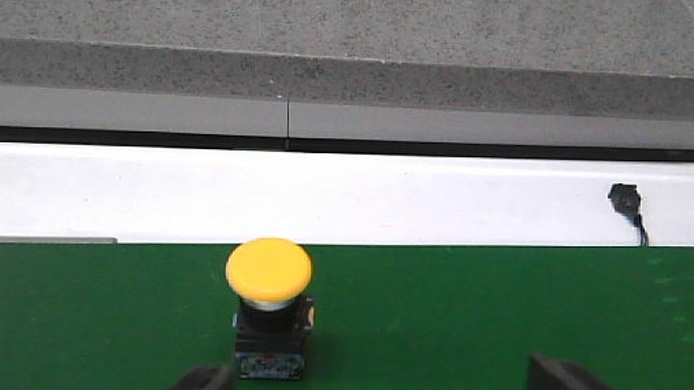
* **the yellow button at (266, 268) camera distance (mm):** 303
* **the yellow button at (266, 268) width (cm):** 3.8
